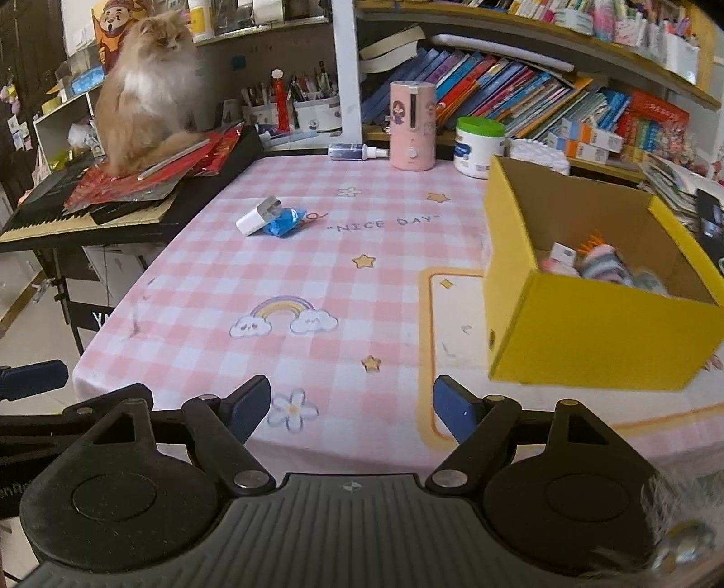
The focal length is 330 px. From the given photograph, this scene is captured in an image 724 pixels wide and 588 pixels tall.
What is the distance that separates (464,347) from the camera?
28.7 centimetres

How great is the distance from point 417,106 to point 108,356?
1.864 feet

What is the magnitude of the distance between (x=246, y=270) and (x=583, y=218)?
416mm

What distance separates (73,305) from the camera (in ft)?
3.08

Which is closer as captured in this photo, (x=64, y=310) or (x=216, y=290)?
(x=216, y=290)

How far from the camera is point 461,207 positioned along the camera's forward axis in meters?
0.47

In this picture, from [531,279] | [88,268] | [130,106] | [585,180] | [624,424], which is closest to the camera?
[531,279]

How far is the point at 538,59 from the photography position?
1.575ft

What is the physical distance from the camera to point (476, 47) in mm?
489

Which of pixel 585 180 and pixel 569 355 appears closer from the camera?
pixel 569 355

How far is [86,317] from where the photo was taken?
94.5 cm

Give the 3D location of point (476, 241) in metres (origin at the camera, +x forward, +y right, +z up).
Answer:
(0.404, 0.162, 0.075)

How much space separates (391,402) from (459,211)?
0.32m

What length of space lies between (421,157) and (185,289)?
444 millimetres

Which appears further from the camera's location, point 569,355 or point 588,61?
point 588,61

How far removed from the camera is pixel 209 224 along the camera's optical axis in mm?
477

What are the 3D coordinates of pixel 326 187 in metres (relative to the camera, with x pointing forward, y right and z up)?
(0.538, -0.038, 0.186)

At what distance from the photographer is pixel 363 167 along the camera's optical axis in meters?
0.59

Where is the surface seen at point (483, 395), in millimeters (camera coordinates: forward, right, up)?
(250, 108, -76)

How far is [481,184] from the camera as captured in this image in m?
0.53

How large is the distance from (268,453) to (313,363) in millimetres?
86

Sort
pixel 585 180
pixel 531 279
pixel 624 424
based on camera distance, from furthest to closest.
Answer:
pixel 585 180, pixel 624 424, pixel 531 279

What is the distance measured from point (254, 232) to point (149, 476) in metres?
0.41
